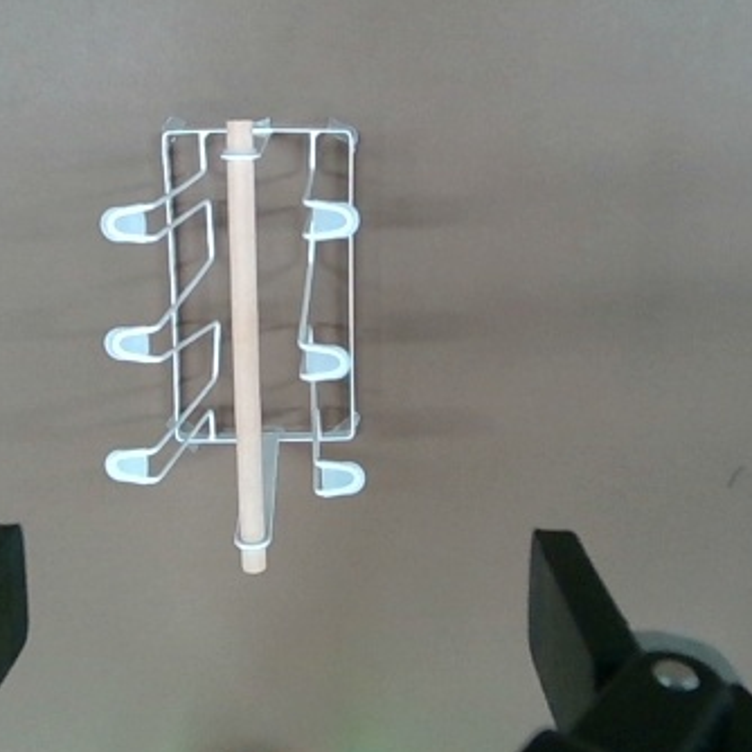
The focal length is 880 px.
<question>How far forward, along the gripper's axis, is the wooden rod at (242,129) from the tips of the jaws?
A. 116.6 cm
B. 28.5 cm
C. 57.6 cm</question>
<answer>B. 28.5 cm</answer>
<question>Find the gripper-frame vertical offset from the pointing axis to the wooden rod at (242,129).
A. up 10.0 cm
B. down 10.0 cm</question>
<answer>A. up 10.0 cm</answer>
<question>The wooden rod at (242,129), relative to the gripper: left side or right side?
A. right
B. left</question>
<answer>B. left</answer>
